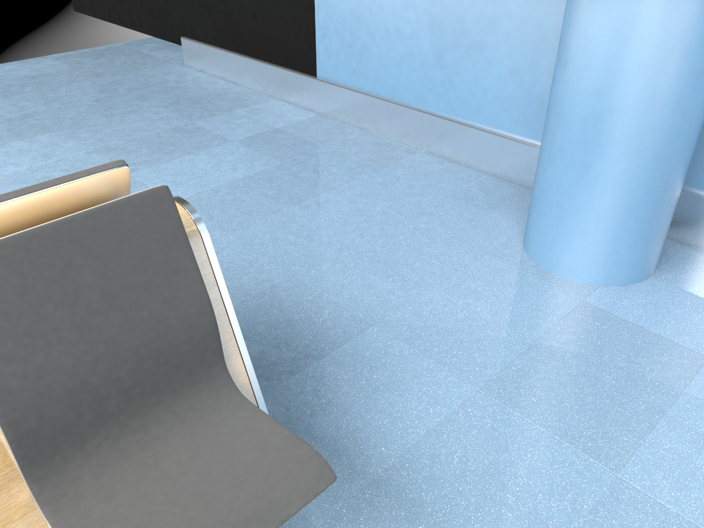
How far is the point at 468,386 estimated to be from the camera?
2091 millimetres

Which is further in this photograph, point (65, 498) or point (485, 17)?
point (485, 17)

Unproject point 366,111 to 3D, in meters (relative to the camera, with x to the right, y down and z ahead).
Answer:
(0.09, -1.02, 4.10)

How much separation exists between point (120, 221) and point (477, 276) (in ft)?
5.63

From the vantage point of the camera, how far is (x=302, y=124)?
13.9ft

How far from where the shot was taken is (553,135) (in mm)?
2468

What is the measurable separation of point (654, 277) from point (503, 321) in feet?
2.59

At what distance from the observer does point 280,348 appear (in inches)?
88.7

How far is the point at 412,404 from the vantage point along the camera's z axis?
6.63 ft

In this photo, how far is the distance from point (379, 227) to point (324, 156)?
951 millimetres

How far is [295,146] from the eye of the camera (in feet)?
12.9

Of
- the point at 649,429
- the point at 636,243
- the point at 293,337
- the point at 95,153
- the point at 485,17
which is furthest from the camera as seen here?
the point at 95,153

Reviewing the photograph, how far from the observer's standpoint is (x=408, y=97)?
12.5 feet

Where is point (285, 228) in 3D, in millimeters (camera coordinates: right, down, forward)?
(-328, -175, 3012)

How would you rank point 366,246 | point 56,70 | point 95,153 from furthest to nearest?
point 56,70 > point 95,153 > point 366,246

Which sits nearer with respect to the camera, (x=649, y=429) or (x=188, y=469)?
(x=188, y=469)

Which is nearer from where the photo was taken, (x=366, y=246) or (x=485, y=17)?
(x=366, y=246)

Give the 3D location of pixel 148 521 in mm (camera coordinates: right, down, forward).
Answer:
(-403, 511, 1210)

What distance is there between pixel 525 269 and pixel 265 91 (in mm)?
2909

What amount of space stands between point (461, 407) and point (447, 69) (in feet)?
7.26

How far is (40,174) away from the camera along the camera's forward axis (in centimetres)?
354

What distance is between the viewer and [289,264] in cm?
274

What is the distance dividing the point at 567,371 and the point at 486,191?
1.44m
